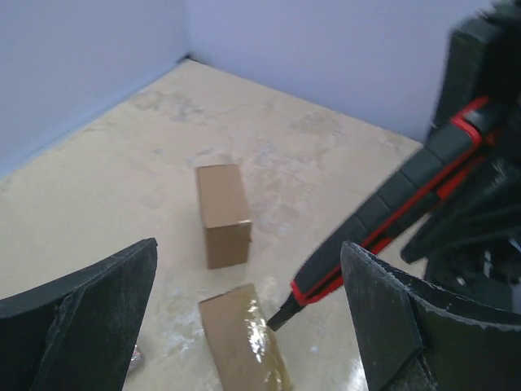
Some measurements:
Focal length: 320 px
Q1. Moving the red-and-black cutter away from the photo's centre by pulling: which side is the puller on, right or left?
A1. Right.

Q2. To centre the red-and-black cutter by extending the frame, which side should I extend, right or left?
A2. Right.

